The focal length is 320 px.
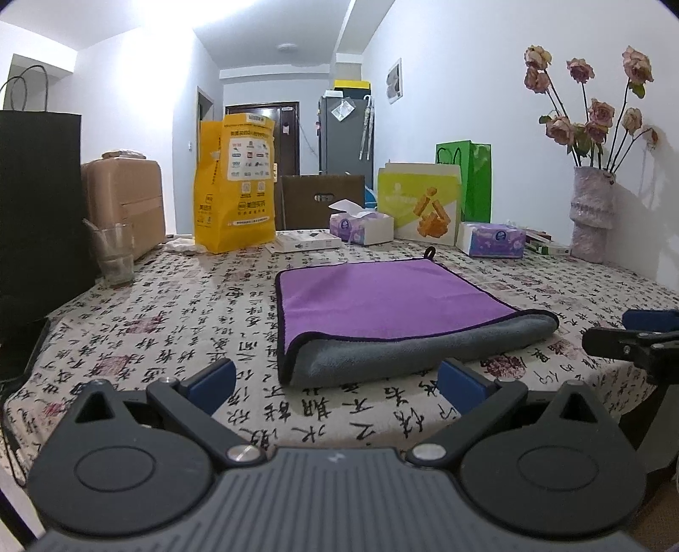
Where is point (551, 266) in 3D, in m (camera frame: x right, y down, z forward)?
(0.458, -0.036, 0.570)

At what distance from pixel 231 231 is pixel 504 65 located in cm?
123.9

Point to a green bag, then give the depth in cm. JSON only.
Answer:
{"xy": [471, 178], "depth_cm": 74.2}

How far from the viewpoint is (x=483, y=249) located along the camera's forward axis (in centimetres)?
61.5

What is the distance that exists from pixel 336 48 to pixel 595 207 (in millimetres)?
3854

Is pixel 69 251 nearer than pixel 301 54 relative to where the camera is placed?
Yes

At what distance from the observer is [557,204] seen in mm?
849

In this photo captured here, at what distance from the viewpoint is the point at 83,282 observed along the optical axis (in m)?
0.429

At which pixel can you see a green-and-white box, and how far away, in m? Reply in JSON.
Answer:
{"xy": [420, 204], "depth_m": 0.741}

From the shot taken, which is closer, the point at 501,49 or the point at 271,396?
the point at 271,396

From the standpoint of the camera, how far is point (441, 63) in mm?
1457

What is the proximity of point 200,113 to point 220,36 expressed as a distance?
43.05 inches

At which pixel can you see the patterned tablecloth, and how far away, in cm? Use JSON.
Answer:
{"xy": [170, 323], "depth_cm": 34.3}

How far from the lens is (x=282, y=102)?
14.409 ft

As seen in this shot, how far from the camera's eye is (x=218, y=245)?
2.167 ft

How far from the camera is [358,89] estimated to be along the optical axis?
304.1cm

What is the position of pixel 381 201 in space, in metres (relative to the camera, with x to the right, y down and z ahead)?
(0.113, -0.211, 0.796)

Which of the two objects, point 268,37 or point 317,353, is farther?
point 268,37

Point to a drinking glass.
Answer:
(113, 255)

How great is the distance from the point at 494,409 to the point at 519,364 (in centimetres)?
22.7

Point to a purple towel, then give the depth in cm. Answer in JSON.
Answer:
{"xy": [382, 297], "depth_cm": 41.0}

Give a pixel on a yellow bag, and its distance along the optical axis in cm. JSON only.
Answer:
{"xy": [234, 187], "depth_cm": 63.2}

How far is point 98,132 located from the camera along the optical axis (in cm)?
204.7
